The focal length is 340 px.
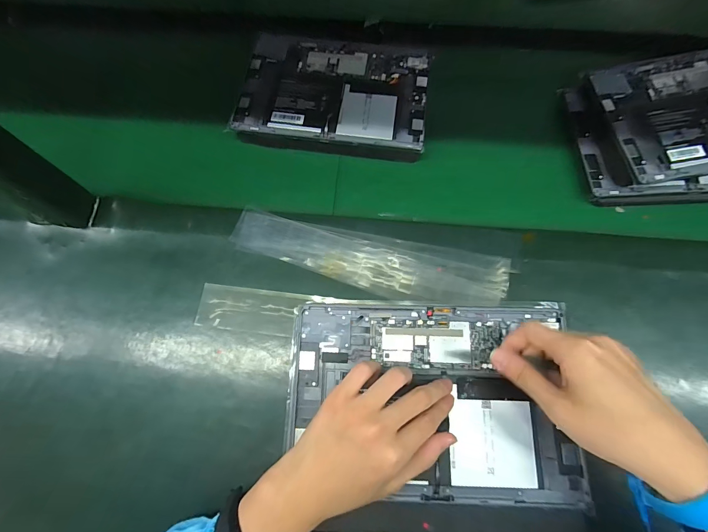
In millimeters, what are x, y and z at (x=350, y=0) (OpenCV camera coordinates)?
(-11, -759, 975)

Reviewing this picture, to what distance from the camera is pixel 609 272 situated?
0.399m

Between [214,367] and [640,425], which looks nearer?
[640,425]

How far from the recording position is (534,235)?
417mm

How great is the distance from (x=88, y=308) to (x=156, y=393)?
13.3 cm

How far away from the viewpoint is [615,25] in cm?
66.5

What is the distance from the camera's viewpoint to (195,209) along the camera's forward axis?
1.441 ft

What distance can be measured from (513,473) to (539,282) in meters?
0.208

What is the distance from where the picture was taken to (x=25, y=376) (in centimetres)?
37.1

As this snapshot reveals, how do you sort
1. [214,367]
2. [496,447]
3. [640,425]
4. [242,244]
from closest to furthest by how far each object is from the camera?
[640,425] < [496,447] < [214,367] < [242,244]

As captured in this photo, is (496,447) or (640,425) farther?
(496,447)

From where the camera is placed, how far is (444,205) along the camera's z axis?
0.456m

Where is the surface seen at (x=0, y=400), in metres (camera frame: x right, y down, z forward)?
(-0.378, 0.144, 0.365)

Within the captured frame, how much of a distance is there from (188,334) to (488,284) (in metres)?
0.347

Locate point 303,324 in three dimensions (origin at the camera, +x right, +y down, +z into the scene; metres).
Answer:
(-0.049, 0.056, 0.330)

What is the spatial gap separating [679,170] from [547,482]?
0.391 m

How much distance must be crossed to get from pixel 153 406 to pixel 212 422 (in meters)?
0.067

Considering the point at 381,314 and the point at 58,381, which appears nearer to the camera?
the point at 381,314

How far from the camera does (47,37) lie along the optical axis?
0.630 metres

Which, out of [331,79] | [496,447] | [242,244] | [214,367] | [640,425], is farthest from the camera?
[331,79]

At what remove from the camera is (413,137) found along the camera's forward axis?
0.444 metres

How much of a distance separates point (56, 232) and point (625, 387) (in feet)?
1.960

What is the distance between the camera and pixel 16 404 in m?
0.367
